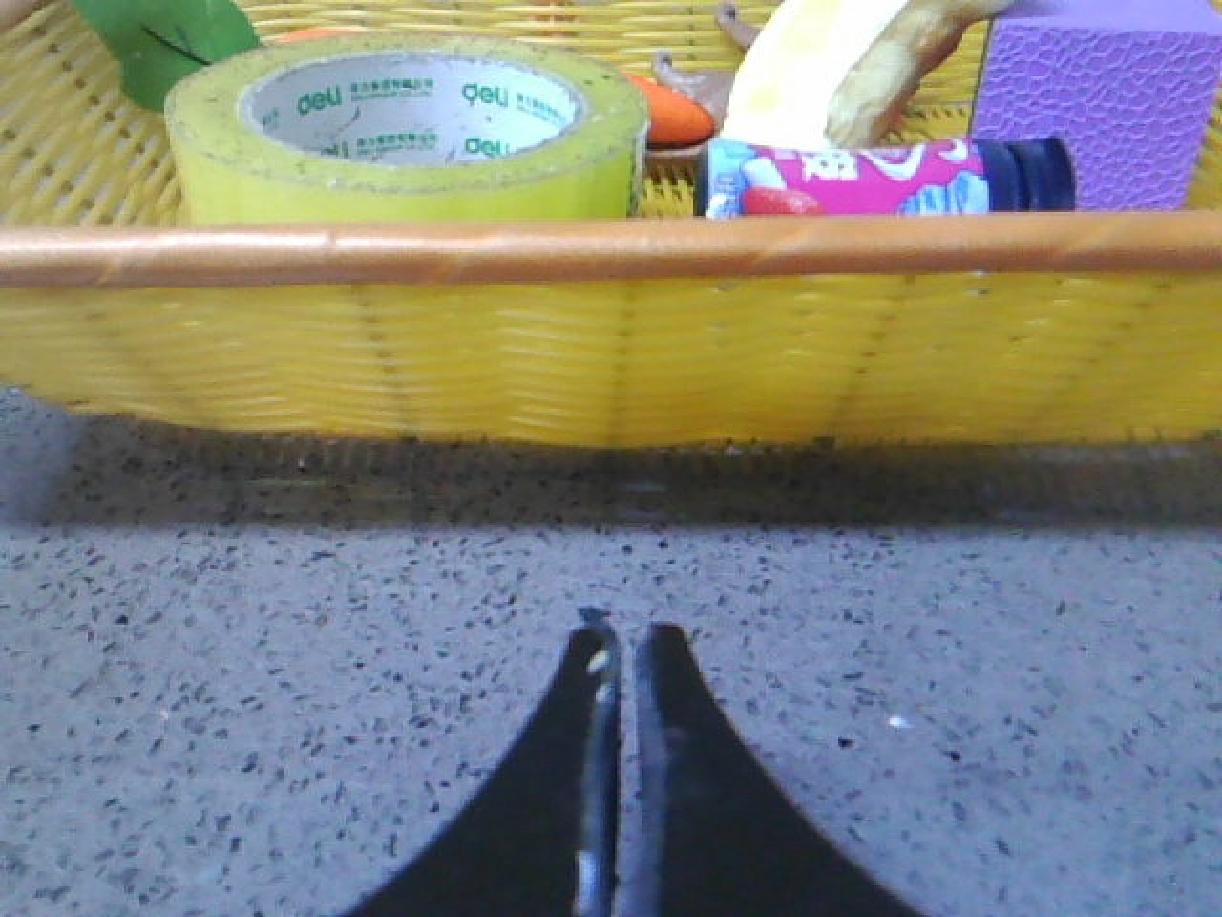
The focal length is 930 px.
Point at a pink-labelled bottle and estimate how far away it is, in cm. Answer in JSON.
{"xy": [871, 176], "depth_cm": 20.9}
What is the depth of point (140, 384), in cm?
17.5
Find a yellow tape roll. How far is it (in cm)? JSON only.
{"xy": [413, 130], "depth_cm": 26.8}
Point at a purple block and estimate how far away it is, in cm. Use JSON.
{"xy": [1108, 106], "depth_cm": 26.3}
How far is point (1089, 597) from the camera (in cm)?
18.5
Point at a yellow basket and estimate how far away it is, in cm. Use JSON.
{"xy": [611, 356], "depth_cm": 16.7}
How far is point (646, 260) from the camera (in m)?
0.14
